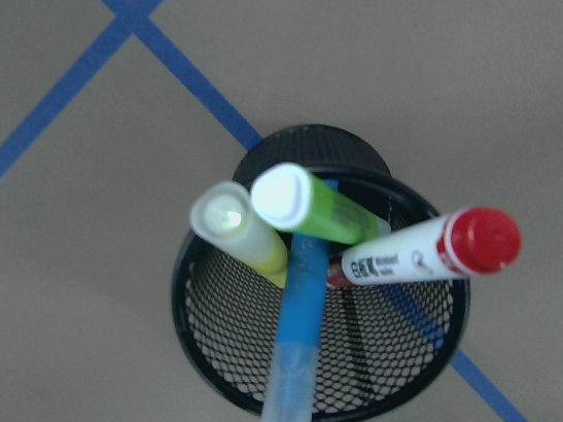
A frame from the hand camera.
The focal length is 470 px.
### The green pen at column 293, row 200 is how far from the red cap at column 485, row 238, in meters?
0.042 meters

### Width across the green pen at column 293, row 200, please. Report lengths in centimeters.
1.4 centimeters

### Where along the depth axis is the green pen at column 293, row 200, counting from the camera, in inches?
4.3 inches

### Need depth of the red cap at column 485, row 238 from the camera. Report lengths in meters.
0.097 meters

